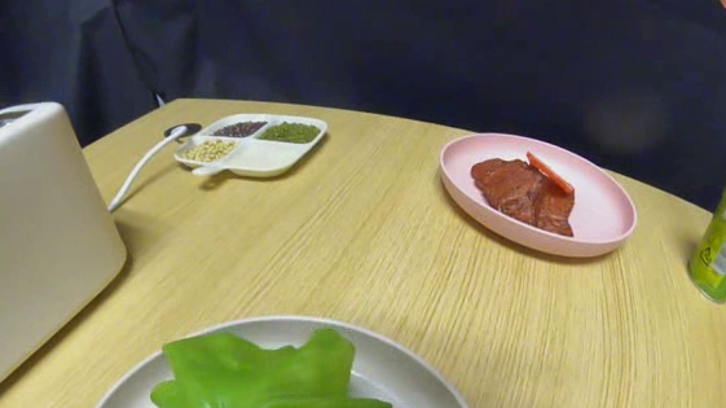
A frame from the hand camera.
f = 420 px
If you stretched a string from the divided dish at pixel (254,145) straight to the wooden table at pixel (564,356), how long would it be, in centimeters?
38.1 centimeters
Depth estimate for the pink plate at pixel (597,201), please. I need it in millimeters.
382 millimeters
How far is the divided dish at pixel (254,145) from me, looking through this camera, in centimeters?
46.1 centimeters
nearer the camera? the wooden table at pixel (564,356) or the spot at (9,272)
The spot at (9,272)
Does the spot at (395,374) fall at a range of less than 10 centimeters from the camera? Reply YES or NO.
NO
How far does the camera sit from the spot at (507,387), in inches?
8.4 inches
